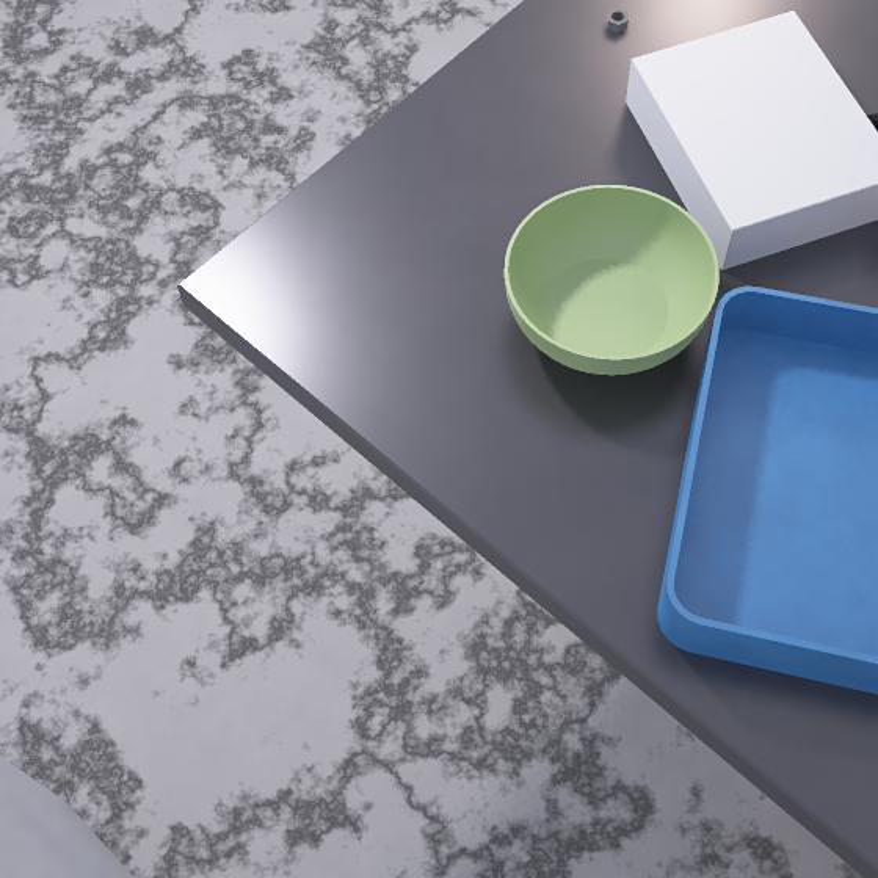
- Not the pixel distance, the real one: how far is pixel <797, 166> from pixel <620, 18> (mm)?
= 222
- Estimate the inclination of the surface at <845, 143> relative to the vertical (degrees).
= 90
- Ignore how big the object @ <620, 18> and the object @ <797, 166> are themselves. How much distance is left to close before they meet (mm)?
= 69
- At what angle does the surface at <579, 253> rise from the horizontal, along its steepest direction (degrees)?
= 37
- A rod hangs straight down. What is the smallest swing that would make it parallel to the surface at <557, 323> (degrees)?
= 89
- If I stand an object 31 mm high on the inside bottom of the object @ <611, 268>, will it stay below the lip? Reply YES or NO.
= YES
